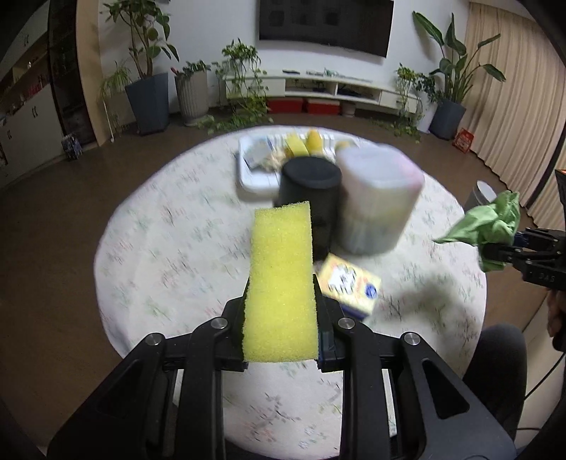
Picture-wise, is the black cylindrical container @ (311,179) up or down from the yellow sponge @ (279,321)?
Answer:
up
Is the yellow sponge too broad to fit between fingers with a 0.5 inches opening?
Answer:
yes
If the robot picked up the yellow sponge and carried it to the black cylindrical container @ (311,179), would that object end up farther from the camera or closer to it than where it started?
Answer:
farther
